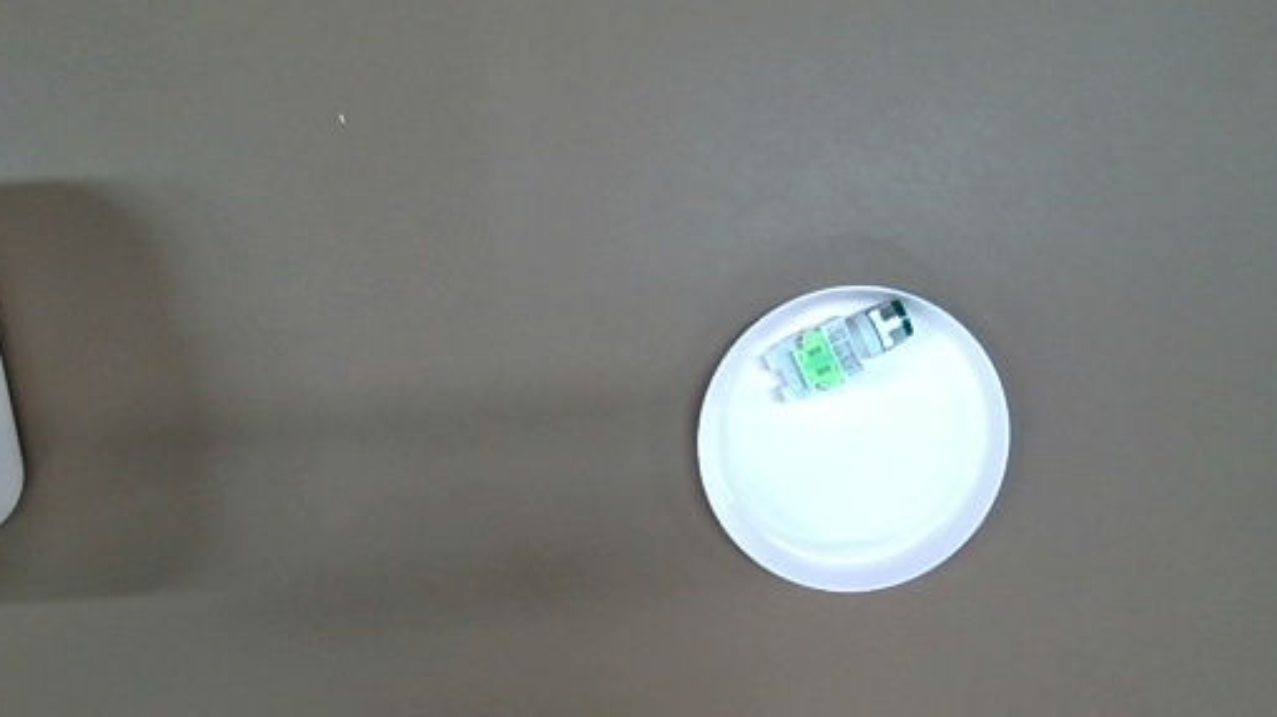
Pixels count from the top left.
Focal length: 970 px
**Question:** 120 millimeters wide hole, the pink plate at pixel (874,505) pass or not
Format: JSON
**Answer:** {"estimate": false}

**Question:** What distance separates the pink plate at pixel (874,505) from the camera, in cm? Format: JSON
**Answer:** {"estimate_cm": 59.7}

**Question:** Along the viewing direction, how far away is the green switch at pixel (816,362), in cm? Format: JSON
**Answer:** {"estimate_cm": 55.5}

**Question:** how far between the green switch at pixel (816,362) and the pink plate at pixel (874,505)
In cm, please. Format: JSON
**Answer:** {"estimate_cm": 10.1}

